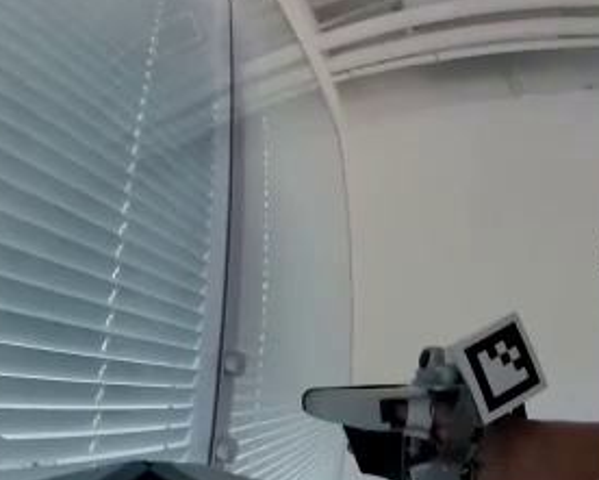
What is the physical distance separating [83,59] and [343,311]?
47.24 inches

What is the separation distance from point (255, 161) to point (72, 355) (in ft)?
1.567

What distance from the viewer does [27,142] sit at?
0.191 metres

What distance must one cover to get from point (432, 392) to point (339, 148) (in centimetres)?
175.2

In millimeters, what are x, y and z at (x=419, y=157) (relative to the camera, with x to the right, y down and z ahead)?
(656, -439, 1905)

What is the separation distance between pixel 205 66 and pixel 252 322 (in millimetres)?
418

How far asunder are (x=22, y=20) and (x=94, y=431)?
373mm

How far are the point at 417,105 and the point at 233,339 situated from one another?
2061 millimetres

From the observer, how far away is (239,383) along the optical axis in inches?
17.47

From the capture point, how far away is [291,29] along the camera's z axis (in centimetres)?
130.5

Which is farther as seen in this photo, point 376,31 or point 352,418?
point 376,31

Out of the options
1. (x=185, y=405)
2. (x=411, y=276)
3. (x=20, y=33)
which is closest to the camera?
(x=20, y=33)

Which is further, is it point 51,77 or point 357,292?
point 357,292

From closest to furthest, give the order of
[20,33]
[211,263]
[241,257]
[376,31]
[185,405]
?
[20,33]
[185,405]
[211,263]
[241,257]
[376,31]

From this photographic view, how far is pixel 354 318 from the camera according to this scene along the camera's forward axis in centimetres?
154.9

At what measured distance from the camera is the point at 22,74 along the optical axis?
0.192 m

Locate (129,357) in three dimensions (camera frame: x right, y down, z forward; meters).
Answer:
(-0.150, 0.109, 0.260)

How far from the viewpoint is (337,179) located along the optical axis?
5.106ft

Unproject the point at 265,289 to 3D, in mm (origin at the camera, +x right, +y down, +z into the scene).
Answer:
(-55, 85, 572)

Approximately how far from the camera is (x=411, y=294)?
1.567m

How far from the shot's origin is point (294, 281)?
736mm

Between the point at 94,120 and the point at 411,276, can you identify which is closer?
the point at 94,120

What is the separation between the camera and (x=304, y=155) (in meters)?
1.009
